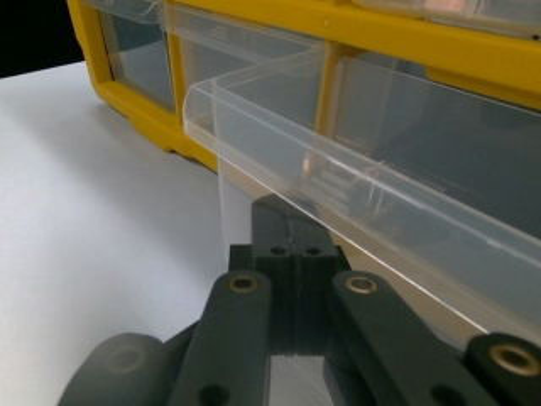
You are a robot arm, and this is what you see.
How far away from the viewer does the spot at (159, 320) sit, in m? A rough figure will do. 0.16 m
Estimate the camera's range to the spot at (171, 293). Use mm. 177 mm
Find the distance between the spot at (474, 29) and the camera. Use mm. 115 mm
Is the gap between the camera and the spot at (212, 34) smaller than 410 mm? Yes
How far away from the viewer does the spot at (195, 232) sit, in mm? 212 mm
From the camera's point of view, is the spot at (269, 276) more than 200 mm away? No
